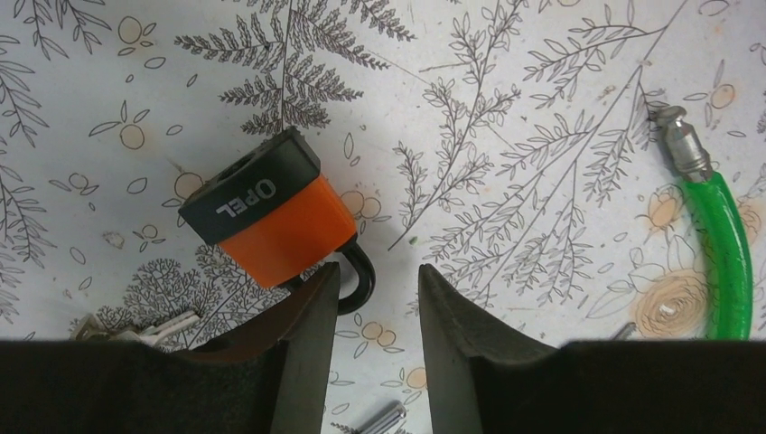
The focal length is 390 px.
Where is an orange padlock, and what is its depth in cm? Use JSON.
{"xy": [266, 212], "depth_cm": 12.3}
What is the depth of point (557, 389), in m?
0.039
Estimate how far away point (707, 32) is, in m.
0.140
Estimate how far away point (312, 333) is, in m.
0.094
